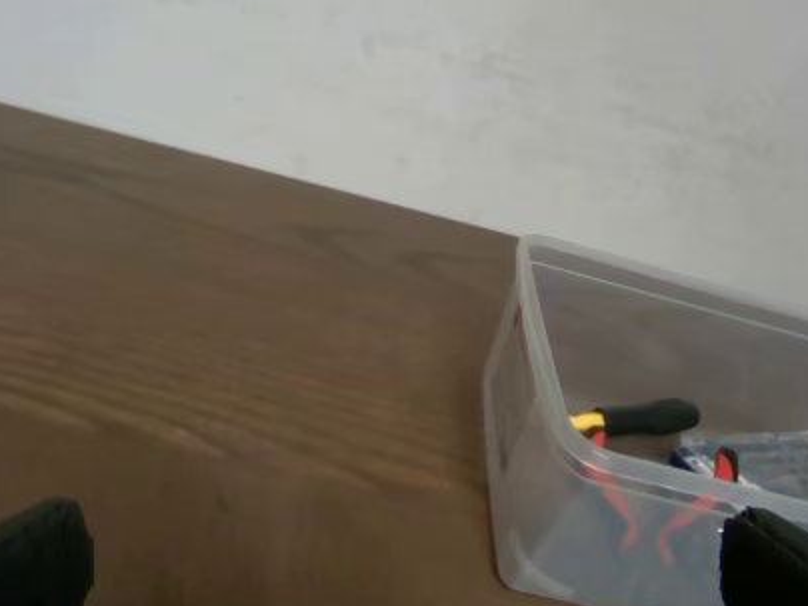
Centering the tool tip on the container at (619, 333) calls for a sideways translation of 5.2 in to the right.
To be level with the container at (619, 333), the gripper must still advance 11.3 in.
